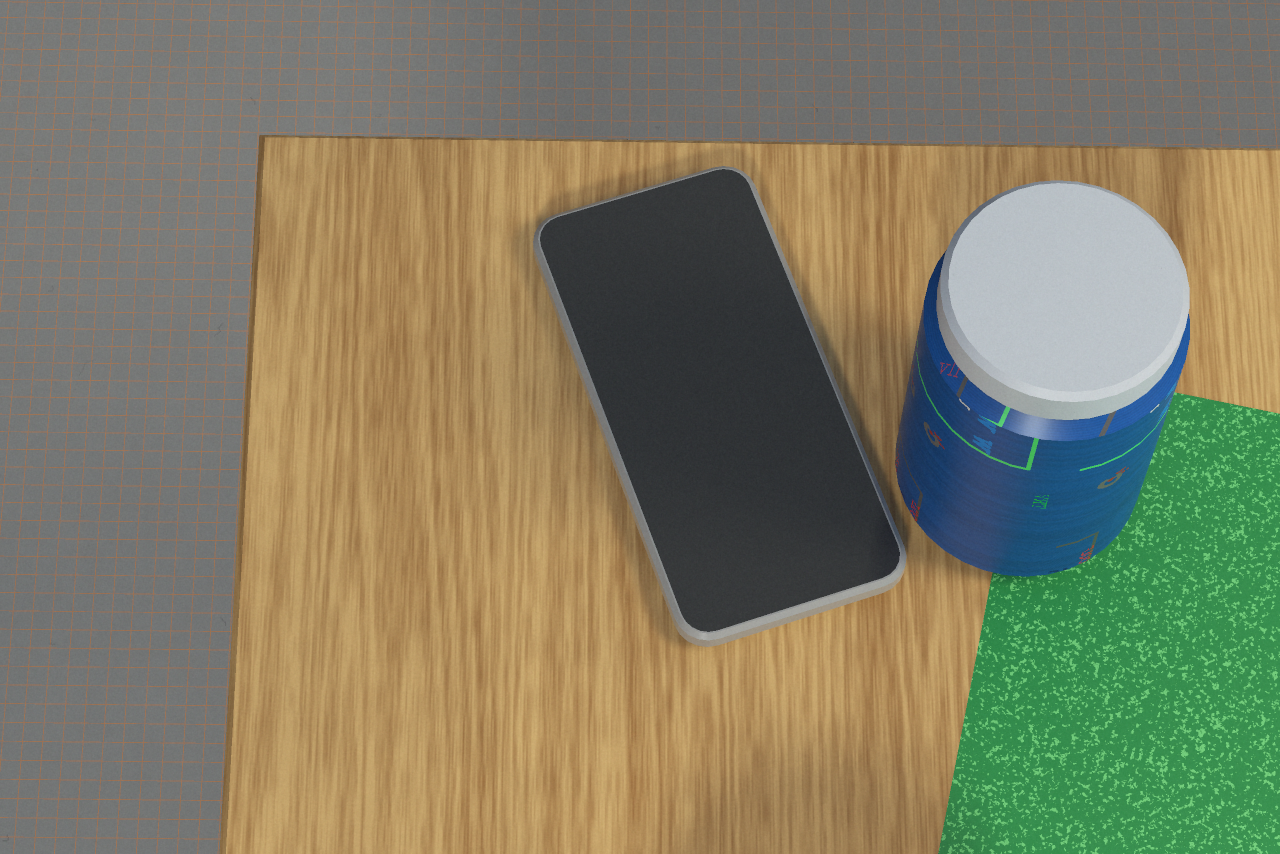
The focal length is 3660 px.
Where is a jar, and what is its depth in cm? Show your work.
Position in the image: (1041, 377)
Edges: (914, 353), (1169, 404)
Size in the image = √((1169 - 914)² + (404 - 353)²) = 260 px
Physical size ≈ 7.1 cm
Distance = focal length · physical size / size in the image = 3660 · 7.1 / 260 = 99.9 cm
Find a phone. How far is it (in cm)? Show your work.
Position in the image: (718, 406)
Edges: (606, 446), (827, 362)
Size in the image = √((827 - 606)² + (446 - 362)²) = 236 px
Physical size ≈ 7.1 cm
Distance = focal length · physical size / size in the image = 3660 · 7.1 / 236 = 110.1 cm
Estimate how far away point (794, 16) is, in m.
1.930
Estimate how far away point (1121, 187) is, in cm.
112.6
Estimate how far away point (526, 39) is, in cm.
192.0
